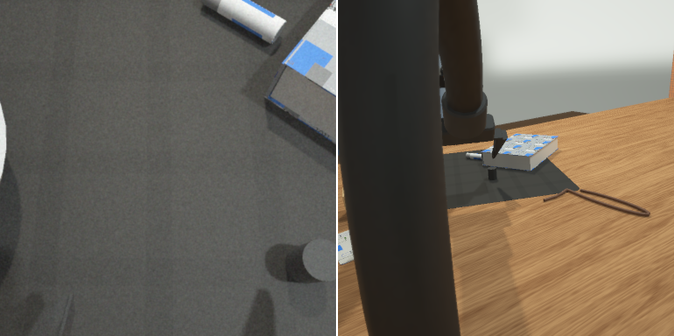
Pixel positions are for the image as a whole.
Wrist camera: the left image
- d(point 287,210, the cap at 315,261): 36 millimeters.
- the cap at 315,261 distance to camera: 165 millimeters.
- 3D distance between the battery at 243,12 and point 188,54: 38 millimeters.
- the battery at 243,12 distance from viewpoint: 220 millimeters.
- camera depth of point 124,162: 201 millimeters.
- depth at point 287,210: 196 millimeters.
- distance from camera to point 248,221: 193 millimeters.
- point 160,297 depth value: 180 millimeters.
